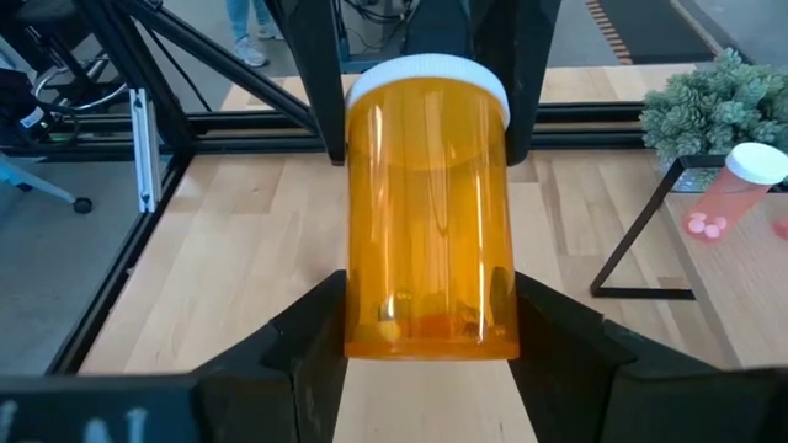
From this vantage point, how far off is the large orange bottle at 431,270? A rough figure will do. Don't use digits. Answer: three inches
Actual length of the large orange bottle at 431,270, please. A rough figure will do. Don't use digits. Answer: three inches
